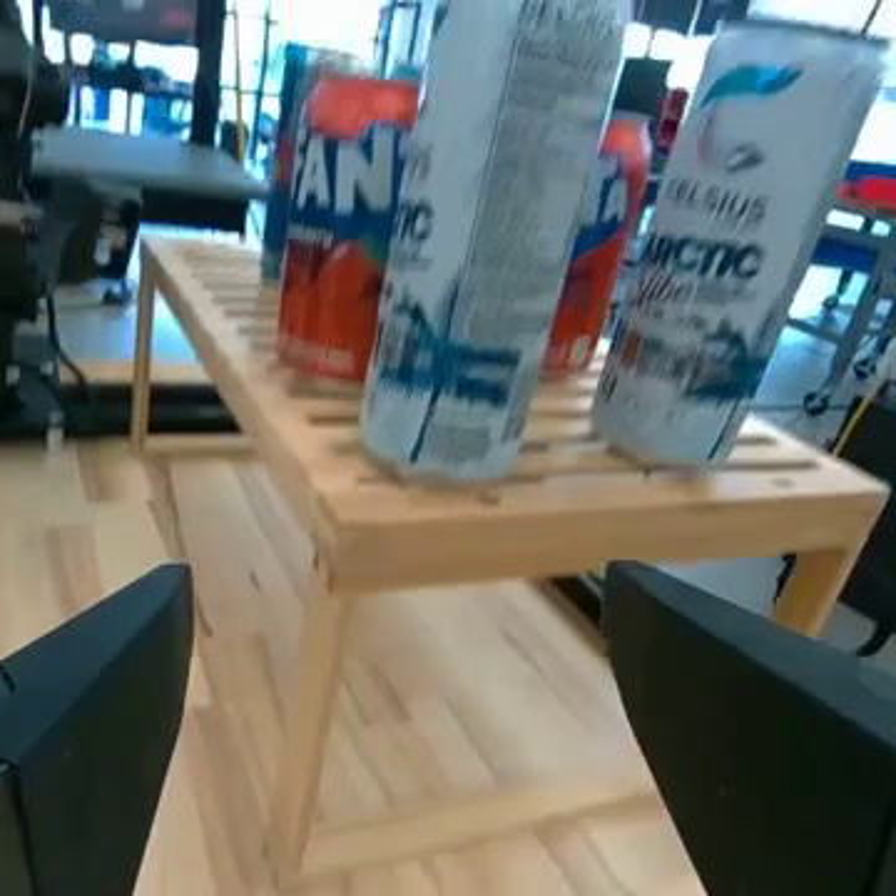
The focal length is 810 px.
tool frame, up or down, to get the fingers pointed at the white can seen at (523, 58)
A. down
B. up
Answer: B.
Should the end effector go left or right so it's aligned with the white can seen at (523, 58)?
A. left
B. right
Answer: B.
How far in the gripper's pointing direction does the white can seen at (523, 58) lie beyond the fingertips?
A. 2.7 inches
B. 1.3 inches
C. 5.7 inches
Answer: C.
